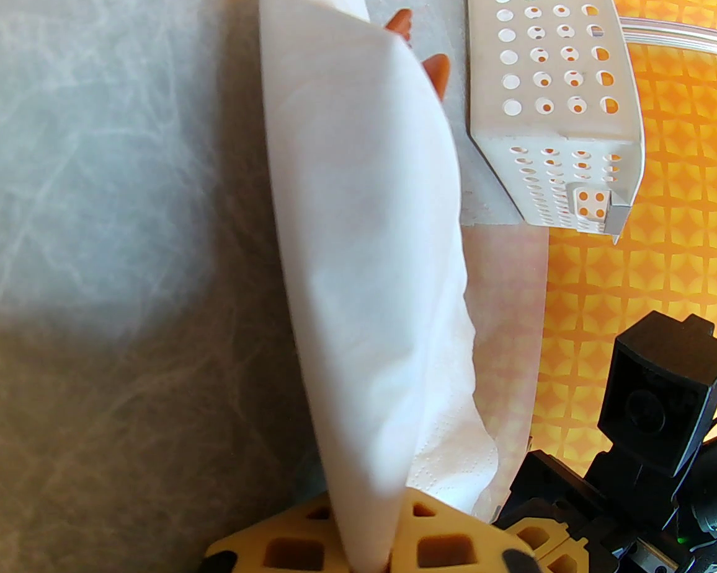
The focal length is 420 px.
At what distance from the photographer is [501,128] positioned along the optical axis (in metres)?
0.171

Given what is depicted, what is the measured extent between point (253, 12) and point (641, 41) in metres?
0.754

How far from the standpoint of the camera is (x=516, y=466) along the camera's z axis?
47.9 centimetres

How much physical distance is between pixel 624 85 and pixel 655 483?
167 millimetres

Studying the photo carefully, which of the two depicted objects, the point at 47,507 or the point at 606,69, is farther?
the point at 606,69

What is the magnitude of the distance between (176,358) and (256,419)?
24mm

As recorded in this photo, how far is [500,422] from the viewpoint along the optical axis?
31.1 cm

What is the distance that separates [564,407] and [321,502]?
651mm

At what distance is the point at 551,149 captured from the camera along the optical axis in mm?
172

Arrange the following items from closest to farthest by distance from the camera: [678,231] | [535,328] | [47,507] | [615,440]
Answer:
[47,507] → [615,440] → [535,328] → [678,231]

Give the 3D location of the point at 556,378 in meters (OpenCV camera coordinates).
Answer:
(0.324, 0.150, 0.611)

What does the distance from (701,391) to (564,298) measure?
0.566 m

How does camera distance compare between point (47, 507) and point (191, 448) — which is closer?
point (47, 507)

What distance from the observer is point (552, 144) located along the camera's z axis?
6.42 inches

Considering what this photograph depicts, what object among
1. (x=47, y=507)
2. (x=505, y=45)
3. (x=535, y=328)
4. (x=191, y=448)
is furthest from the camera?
(x=535, y=328)

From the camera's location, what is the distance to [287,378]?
85 millimetres

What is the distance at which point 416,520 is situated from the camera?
69 millimetres

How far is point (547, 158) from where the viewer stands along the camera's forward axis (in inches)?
7.13

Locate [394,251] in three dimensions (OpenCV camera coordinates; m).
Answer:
(0.005, -0.005, 0.059)

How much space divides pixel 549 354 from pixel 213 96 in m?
0.664

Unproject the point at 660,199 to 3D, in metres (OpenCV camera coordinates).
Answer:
(0.479, -0.139, 0.511)

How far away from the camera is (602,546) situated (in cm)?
10.7

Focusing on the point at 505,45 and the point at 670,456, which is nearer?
the point at 670,456
